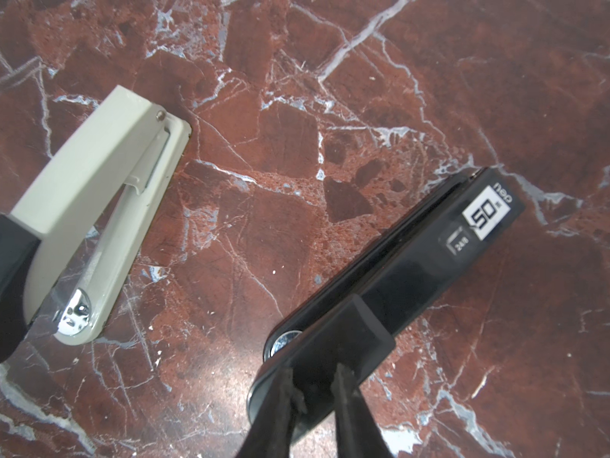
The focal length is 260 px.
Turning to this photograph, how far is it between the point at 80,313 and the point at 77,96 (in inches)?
5.48

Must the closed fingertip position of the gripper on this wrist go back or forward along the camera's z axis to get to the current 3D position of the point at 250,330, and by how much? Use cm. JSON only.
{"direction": "forward", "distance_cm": 6.5}

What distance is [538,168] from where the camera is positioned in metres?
0.140

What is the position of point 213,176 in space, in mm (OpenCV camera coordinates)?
(-59, -32, 168)

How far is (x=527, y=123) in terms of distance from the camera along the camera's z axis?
0.467ft

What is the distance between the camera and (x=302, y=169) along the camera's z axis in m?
0.159

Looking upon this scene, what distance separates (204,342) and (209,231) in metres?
0.066

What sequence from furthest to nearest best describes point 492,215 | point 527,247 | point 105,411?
point 105,411 → point 527,247 → point 492,215

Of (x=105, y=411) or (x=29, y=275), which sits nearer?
(x=29, y=275)

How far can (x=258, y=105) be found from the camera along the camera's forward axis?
0.543ft

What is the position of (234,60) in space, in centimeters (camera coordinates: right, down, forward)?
(-4.6, -10.3, 16.9)

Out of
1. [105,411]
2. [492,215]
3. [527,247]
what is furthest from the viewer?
[105,411]

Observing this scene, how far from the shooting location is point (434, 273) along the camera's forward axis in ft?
0.336

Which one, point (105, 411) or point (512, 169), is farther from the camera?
point (105, 411)

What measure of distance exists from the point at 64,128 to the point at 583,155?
326 millimetres

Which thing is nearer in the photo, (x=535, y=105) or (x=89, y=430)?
(x=535, y=105)

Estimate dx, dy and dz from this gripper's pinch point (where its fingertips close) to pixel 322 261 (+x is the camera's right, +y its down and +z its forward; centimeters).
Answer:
(1.0, -3.3, 6.1)

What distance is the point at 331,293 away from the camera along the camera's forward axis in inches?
5.73

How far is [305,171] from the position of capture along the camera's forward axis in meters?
0.159

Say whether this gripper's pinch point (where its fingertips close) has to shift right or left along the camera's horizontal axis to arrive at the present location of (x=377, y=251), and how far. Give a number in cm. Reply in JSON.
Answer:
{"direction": "right", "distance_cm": 3.9}

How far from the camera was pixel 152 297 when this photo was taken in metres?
0.170

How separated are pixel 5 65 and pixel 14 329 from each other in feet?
0.625

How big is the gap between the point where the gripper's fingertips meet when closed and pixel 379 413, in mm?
82

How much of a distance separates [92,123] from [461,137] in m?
0.200

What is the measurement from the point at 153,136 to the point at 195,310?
0.101m

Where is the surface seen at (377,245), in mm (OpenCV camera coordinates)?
(40, 9, 144)

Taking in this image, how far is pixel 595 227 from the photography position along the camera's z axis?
0.444ft
